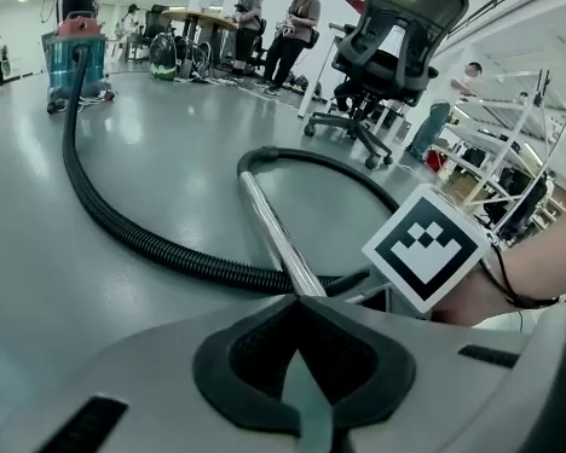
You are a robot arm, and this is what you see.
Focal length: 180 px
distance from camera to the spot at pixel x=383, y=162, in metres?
1.134 m
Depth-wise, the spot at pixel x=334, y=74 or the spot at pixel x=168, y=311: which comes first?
The spot at pixel x=168, y=311
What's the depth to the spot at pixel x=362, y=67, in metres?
0.626 m
